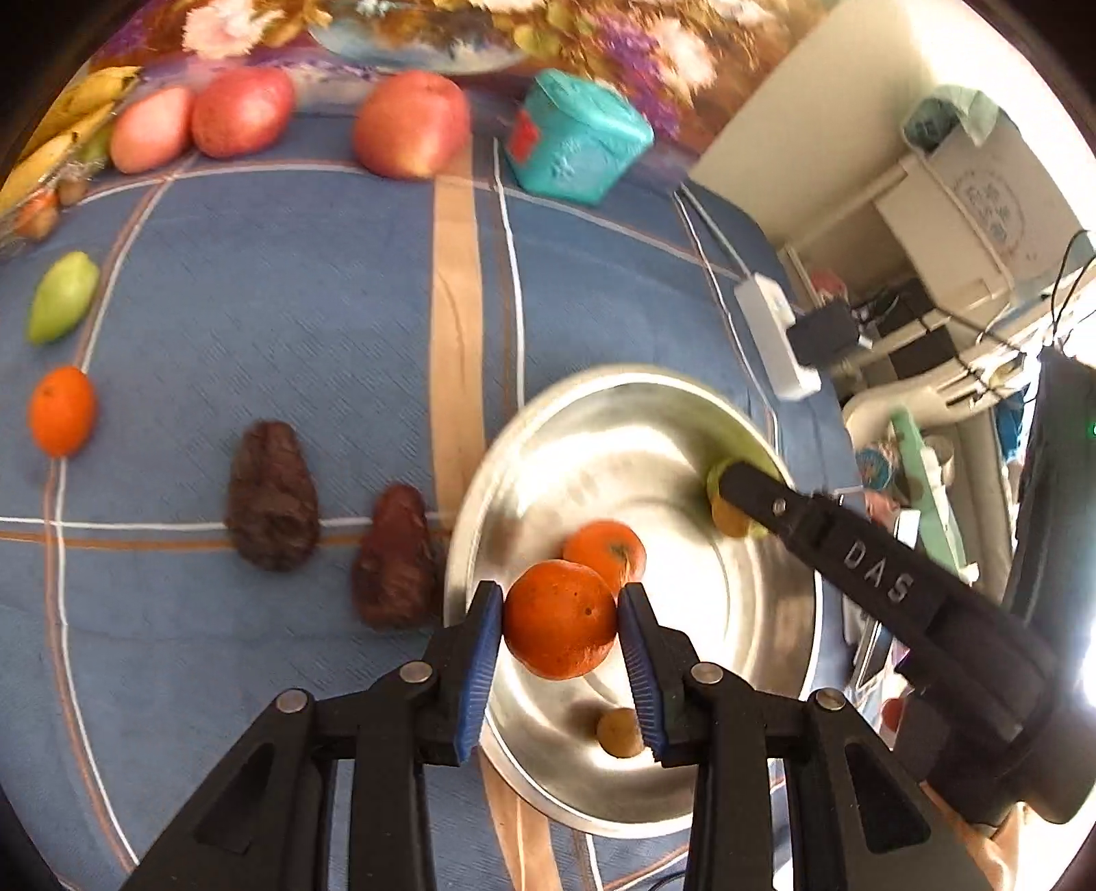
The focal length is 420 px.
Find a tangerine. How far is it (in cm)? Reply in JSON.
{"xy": [603, 545], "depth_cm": 17.2}
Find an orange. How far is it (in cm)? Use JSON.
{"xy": [561, 607], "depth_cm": 11.0}
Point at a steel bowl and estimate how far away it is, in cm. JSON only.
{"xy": [625, 443], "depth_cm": 22.3}
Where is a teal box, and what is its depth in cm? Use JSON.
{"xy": [576, 134], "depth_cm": 20.5}
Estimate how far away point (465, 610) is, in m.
0.135
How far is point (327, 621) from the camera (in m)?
0.139
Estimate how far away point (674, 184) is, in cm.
33.2
